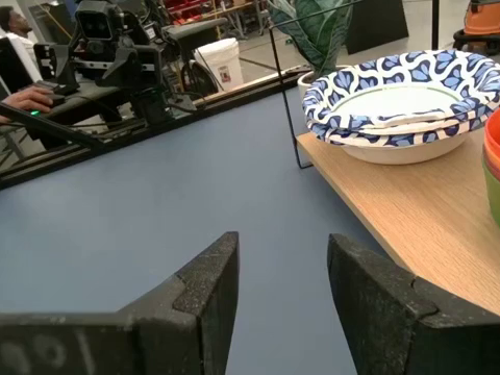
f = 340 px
Prompt: What move in the plane normal to the approach direction makes the tool tip face the bowl at (442, 83) head-on? [inches] No need to be exact.
Response: For the TCP to aim directly at the bowl at (442, 83), the required in-plane correction is 7 inches to the right and 1 inch up.

Prompt: What distance along the pointing axis separates the jaws from the bowl at (442, 83)? [inches] No need to be exact.
Response: Along where the gripper points, the separation between its tips and the bowl at (442, 83) is 10 inches.

